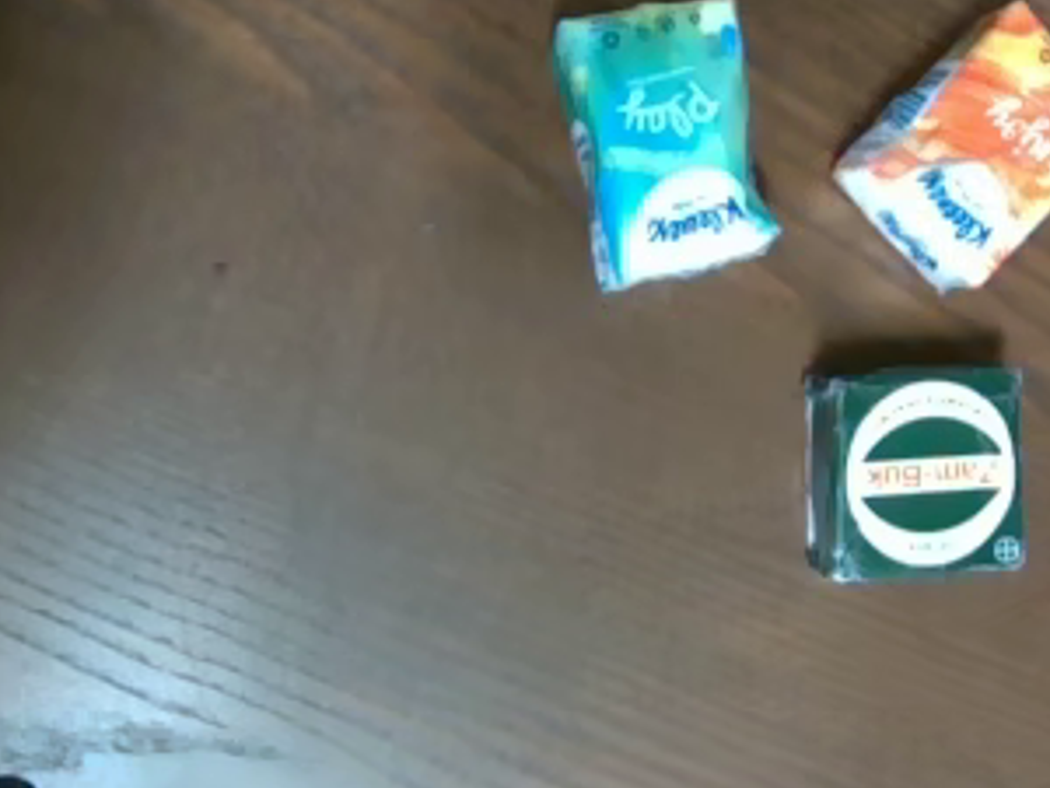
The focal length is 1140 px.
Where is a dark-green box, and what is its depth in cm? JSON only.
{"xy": [911, 429], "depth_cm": 34.0}
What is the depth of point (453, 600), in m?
0.345
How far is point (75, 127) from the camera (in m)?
0.317
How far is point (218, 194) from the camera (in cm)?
32.5
